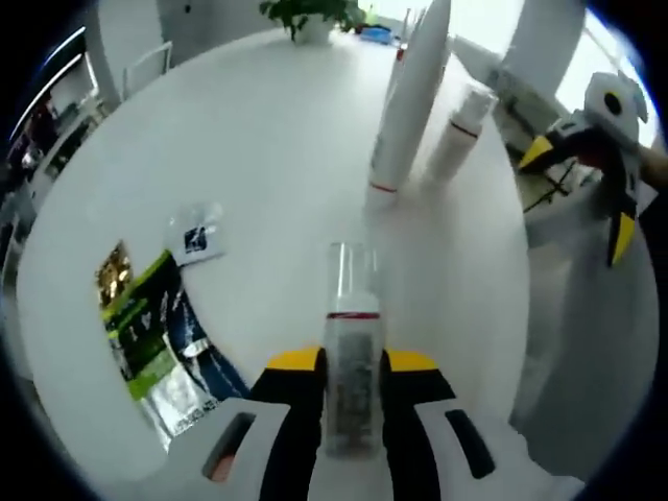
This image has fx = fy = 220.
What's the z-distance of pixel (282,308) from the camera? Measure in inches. 6.1
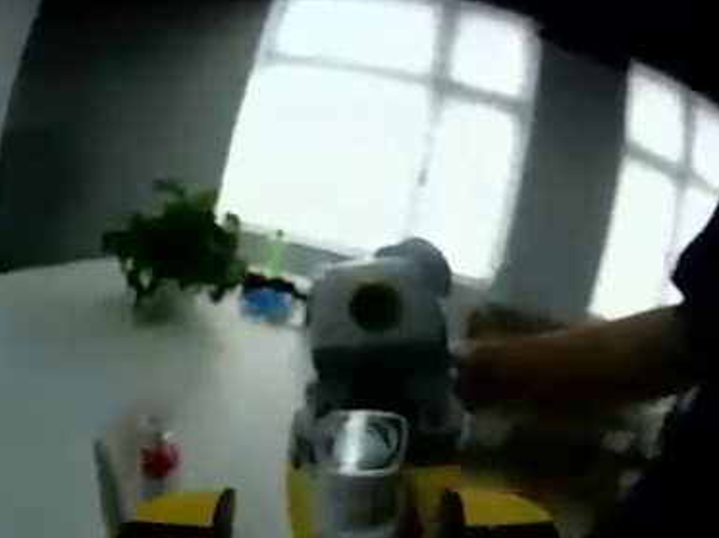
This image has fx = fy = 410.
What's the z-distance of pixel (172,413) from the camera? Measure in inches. 22.1
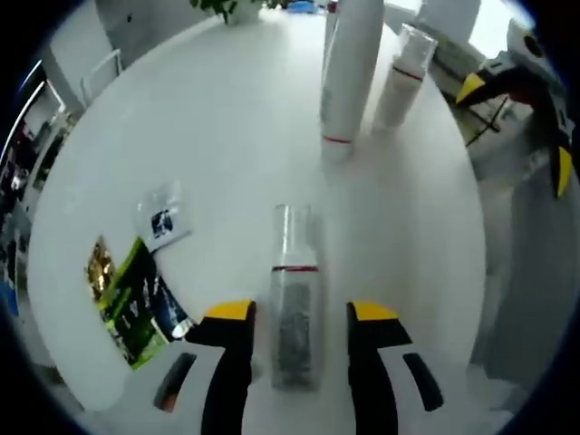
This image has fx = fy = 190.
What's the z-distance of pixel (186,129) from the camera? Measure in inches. 7.5
